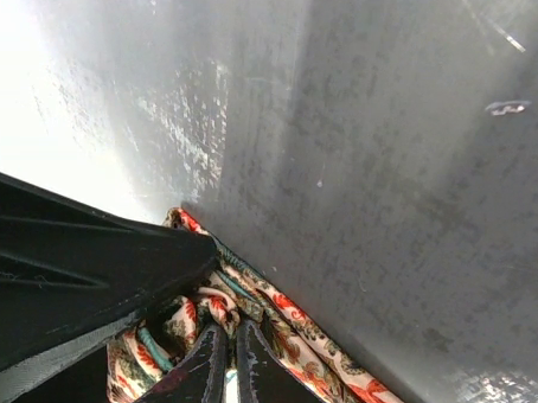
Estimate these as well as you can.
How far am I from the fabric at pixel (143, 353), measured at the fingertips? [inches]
1.2
